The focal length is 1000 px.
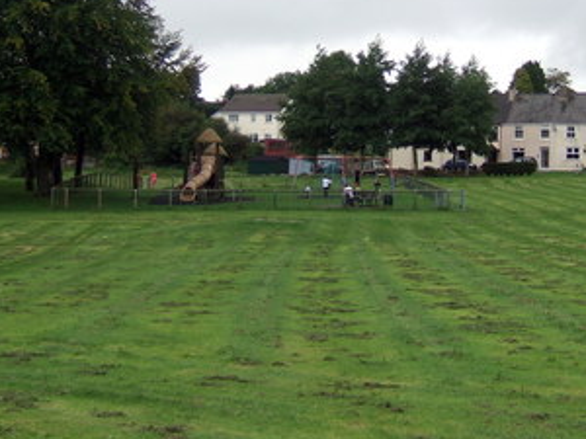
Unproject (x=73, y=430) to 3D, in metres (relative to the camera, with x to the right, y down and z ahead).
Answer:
(-2.21, 2.11, 10.46)

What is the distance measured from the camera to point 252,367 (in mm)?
14295

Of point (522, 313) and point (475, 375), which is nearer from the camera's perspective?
point (475, 375)

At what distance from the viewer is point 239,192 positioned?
51.2m

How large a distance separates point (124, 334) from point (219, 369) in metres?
3.31

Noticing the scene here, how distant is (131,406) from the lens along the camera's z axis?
1169cm

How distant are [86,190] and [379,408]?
42480 millimetres

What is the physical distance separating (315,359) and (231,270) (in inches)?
468

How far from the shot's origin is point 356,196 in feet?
163

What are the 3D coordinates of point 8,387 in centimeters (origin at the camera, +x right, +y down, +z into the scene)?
(-341, 200, 1246)

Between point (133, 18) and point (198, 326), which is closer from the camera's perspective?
point (198, 326)

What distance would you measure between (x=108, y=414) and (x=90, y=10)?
139 ft

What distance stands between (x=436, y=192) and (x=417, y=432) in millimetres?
39901

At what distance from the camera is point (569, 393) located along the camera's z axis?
1285 cm

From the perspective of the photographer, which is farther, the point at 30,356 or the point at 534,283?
the point at 534,283

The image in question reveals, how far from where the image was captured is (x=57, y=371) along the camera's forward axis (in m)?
13.6

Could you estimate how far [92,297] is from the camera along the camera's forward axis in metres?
21.5

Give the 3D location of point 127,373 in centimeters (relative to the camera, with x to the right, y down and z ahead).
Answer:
(-218, 202, 1363)

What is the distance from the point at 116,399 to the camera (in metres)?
12.1

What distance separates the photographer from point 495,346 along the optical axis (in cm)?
1599

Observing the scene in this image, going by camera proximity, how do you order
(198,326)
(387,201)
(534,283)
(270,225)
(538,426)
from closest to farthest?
(538,426) < (198,326) < (534,283) < (270,225) < (387,201)

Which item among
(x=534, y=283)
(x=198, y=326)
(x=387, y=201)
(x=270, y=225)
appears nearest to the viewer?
(x=198, y=326)

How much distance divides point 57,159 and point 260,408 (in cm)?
4765
